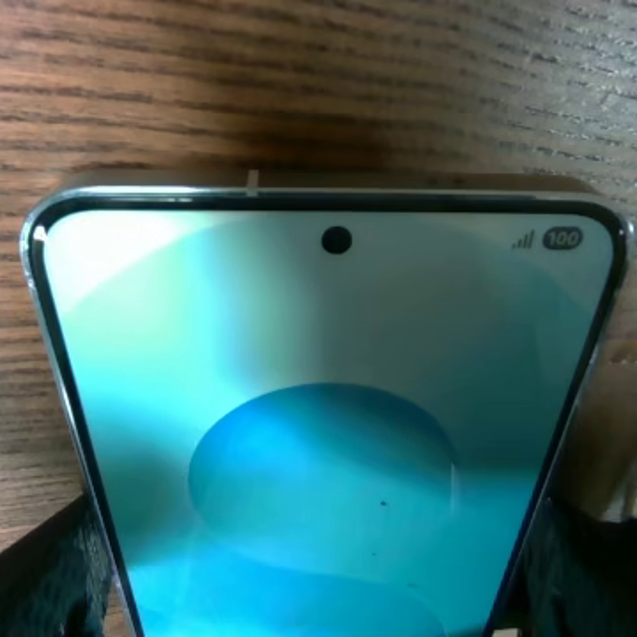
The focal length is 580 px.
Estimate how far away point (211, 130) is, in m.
0.07
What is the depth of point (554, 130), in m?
0.09
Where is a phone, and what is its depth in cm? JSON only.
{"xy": [321, 333], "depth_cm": 7.1}
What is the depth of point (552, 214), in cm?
6.5
